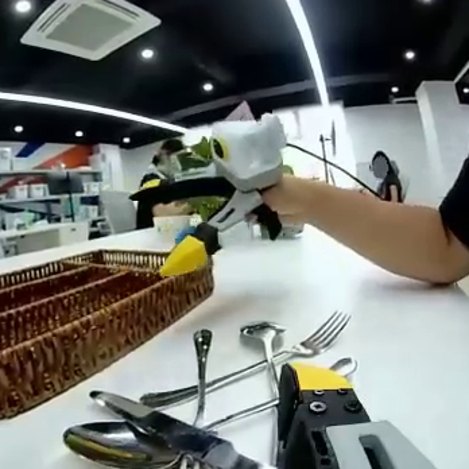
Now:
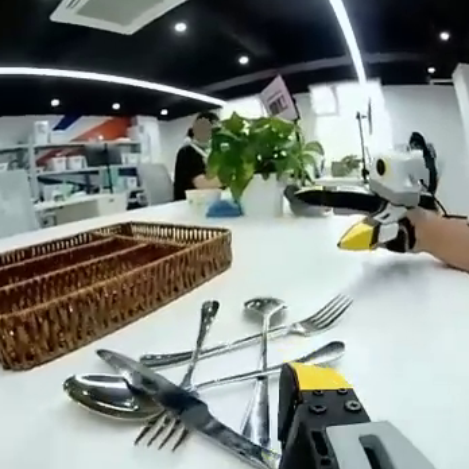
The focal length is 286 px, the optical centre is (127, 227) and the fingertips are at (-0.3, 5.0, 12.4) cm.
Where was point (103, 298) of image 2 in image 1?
[89, 332]
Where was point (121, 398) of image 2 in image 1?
[129, 447]
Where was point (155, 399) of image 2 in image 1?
[170, 444]
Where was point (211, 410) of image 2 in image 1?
[237, 448]
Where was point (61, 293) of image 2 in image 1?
[39, 327]
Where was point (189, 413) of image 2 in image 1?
[212, 454]
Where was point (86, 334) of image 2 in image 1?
[74, 374]
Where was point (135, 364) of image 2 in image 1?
[137, 405]
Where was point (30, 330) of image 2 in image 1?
[11, 373]
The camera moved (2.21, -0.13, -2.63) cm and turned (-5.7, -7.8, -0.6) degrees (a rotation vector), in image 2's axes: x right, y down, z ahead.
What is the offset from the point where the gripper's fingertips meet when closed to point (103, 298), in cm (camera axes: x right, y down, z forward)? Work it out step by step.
Same point in image 1: (89, 332)
Lens distortion: small
Corrected for the turn = (89, 332) rotated by (5.7, 7.8, 0.6) degrees = (128, 300)
Parallax in x = 128 − 103 = 25 px
Pixels from centre = 128 − 127 = 1 px
Depth = (focal length × move right − pixels from centre × move ahead) ÷ parallax = (286 × 2.21 − 1 × (-2.63)) ÷ 25 = (632.06 − (-2.63)) ÷ 25 = 634.69 ÷ 25 = 25.4 cm
Right of the camera ≈ -2.2 cm
Down from the camera ≈ 6.5 cm
From the fingertips = (right, down, depth) − fingertips = (-2.2, 6.5, 25.4) − (-0.3, 5.0, 12.4) = (-1.9, 1.5, 13.0) cm
If I closed now, would that point be between the fingertips? no
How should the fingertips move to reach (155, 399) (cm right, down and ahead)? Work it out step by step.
Same point in image 1: (170, 444)
Lens distortion: too large to triangulate
Depth by eye ≈ 14.9 cm
Right of the camera ≈ 1.7 cm
Down from the camera ≈ 10.4 cm
From the fingertips = (right, down, depth) − fingertips = (1.7, 10.4, 14.9) − (-0.3, 5.0, 12.4) = (2.0, 5.4, 2.5) cm
If I closed now, would that point be between the fingertips? no
